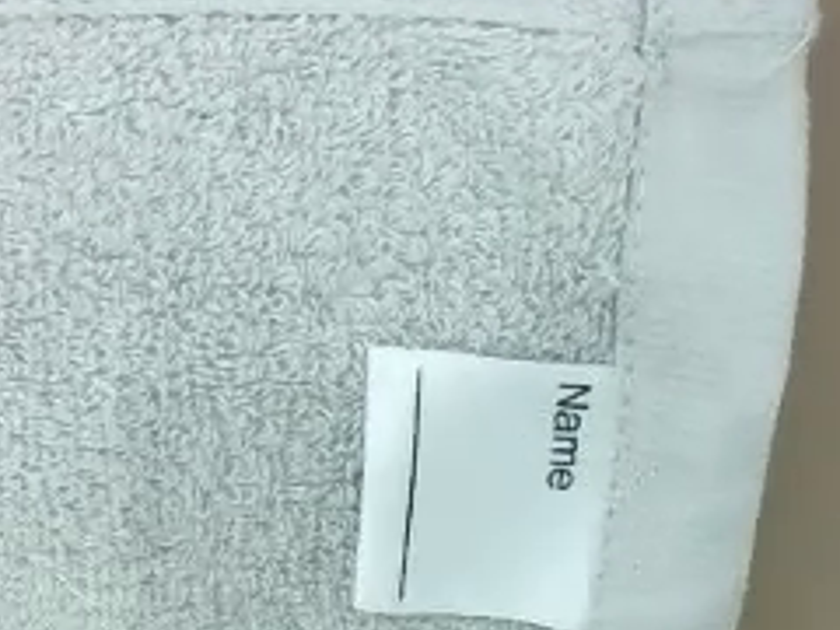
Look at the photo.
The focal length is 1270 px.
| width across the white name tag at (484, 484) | 2.8 centimetres |
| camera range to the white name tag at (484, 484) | 14.3 centimetres |
